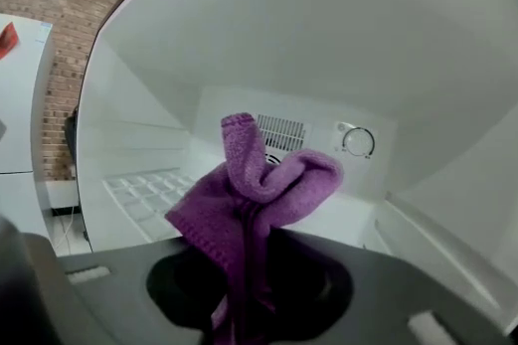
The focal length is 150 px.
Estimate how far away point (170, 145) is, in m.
0.259
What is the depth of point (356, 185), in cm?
16.7
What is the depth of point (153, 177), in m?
0.224
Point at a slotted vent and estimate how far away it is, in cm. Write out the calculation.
Pixel: (281, 134)
Opposite edges: (276, 148), (282, 118)
Apparent size = sqrt((282 - 276)^2 + (148 - 118)^2) = 31 px
Real size: about 4.4 cm
Depth = focal length * real size / apparent size = 150 * 4.4 / 31 = 21.3 cm
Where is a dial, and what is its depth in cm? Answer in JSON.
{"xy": [359, 141], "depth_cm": 16.5}
